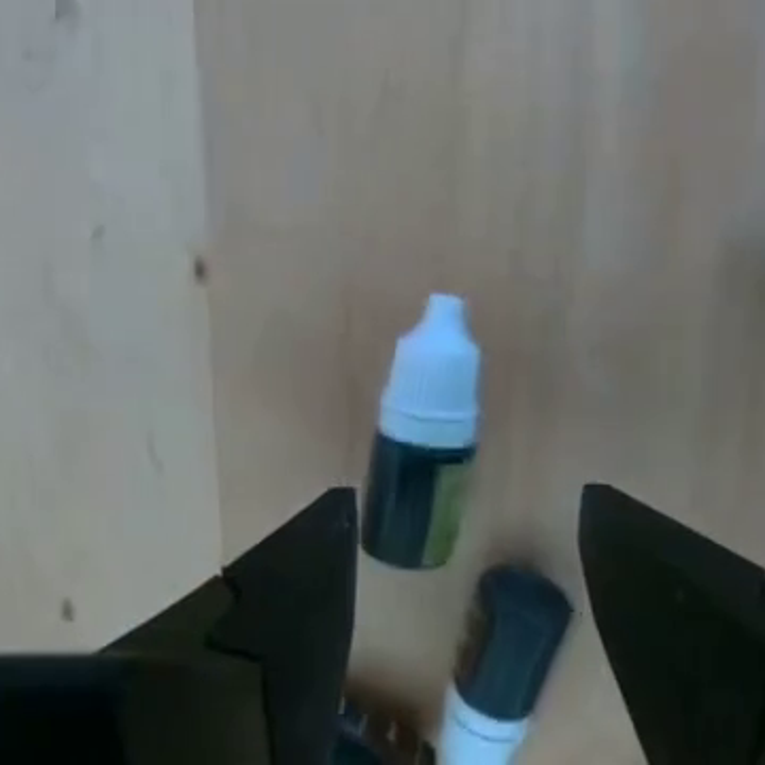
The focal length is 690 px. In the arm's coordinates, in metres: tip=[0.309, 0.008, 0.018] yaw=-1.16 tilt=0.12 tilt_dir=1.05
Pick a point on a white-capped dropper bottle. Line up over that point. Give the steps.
White-capped dropper bottle: at (428, 434)
Going straight down, the gripper lands at: (463, 485)
Gap right in the picture: about -0.007 m
Gap up in the picture: about 0.009 m
Picture right, in the arm's axes = (cos(yaw), sin(yaw)) = (cos(-1.16), sin(-1.16)) = (0.399, -0.917)
Picture up, in the arm's axes = (-sin(yaw), cos(yaw)) = (0.917, 0.399)
Move = gap right * picture right + gap up * picture up = -0.007 * (0.399, -0.917) + 0.009 * (0.917, 0.399) = (0.005, 0.010) m
New position = tip + move = (0.309, 0.008) + (0.005, 0.010) = (0.314, 0.018) m
Distance to move = sqrt(0.005^2 + 0.010^2) = 0.011 m
Lined up to begin with (within 0.02 m)? 0.011 < 0.02, so yes
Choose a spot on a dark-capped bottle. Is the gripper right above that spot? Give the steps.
Dark-capped bottle: at (500, 657)
Going straight down, the gripper lands at: (463, 485)
Gap right in the picture: about 0.007 m
Gap up in the picture: about -0.036 m
Picture right, in the arm's axes = (cos(yaw), sin(yaw)) = (cos(-1.16), sin(-1.16)) = (0.399, -0.917)
Picture up, in the arm's axes = (-sin(yaw), cos(yaw)) = (0.917, 0.399)
Move = gap right * picture right + gap up * picture up = 0.007 * (0.399, -0.917) + (-0.036) * (0.917, 0.399) = (-0.030, -0.021) m
New position = tip + move = (0.309, 0.008) + (-0.030, -0.021) = (0.279, -0.013) m
Distance to move = sqrt((-0.030)^2 + (-0.021)^2) = 0.037 m
Lined up (within 0.02 m)? 0.037 >= 0.02, so no
